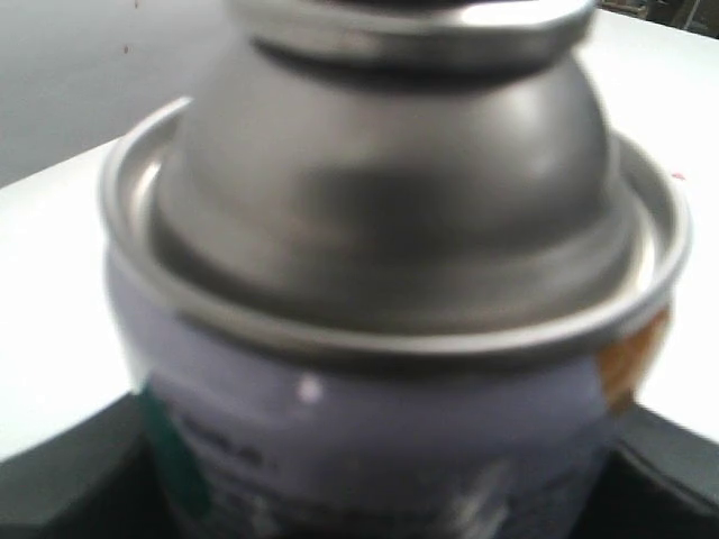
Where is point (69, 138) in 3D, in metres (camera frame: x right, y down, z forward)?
(-0.209, -0.077, 0.404)

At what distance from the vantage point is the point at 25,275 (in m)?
0.227

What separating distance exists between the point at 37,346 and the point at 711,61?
0.738m

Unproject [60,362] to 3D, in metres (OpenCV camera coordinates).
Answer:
(-0.105, 0.041, 0.197)

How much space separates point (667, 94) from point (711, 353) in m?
0.364

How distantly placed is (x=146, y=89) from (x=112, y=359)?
311 millimetres

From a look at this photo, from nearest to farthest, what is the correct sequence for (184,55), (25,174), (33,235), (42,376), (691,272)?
1. (42,376)
2. (33,235)
3. (691,272)
4. (25,174)
5. (184,55)

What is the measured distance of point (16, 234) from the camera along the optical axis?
247 millimetres

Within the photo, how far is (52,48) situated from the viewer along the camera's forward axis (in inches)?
14.35

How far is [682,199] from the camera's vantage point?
1.151 feet

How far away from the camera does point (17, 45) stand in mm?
343

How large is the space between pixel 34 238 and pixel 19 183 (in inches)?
1.89

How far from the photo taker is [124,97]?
43.4cm

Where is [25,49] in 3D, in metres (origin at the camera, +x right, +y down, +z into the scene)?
(-0.207, -0.122, 0.349)

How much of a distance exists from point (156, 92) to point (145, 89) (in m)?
0.013

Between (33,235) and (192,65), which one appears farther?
(192,65)

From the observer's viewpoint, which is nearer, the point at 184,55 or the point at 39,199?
the point at 39,199

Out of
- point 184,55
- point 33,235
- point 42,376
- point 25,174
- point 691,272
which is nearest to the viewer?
point 42,376

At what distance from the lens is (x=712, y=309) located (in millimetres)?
274

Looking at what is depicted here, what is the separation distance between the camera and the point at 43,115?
379 mm

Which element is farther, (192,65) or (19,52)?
(192,65)

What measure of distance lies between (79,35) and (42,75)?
0.038 metres

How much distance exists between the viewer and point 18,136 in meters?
0.368
